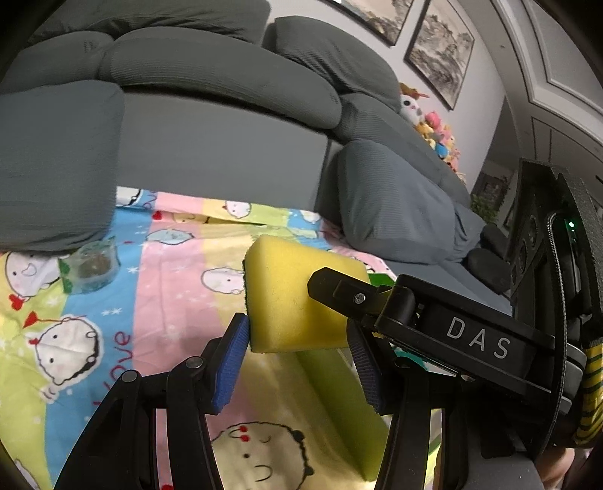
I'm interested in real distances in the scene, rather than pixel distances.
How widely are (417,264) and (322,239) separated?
1.342ft

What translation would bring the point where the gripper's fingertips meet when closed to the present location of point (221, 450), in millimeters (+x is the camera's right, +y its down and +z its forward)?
(-68, 134, 13)

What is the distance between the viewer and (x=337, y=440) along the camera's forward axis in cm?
18.4

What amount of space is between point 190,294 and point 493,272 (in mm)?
1517

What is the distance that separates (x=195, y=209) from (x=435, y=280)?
801 millimetres

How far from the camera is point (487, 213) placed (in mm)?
1550

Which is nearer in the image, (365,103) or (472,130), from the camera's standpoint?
(365,103)

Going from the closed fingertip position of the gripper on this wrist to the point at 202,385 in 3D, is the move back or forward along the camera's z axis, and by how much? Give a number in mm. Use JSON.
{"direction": "back", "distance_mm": 66}

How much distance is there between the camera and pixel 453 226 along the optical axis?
0.89m

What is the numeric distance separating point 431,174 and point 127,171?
116.2 centimetres

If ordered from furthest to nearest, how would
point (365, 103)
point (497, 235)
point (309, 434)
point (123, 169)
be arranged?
point (497, 235)
point (365, 103)
point (123, 169)
point (309, 434)

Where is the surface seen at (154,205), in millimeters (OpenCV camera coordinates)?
(-333, -122, 453)

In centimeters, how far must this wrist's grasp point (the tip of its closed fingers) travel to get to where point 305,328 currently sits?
1.7

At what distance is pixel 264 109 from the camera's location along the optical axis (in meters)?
0.55

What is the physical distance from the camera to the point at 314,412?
0.21m

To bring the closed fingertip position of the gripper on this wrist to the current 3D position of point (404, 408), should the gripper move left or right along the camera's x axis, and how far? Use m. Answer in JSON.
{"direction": "right", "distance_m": 0.030}

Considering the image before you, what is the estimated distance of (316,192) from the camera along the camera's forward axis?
708mm

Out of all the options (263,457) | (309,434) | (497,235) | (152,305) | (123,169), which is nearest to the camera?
(263,457)

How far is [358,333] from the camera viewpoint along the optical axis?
9.3 centimetres

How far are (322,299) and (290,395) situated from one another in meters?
0.17

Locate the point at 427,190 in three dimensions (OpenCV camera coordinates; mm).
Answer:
(469, -247, 739)

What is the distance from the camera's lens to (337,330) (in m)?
0.12

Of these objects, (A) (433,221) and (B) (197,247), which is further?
(A) (433,221)

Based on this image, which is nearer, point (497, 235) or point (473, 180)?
point (497, 235)

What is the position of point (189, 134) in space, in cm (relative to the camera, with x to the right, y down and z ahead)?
(-26.5, -29.9, 46.0)

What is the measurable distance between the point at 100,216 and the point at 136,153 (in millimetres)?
208

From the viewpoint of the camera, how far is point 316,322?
0.389 feet
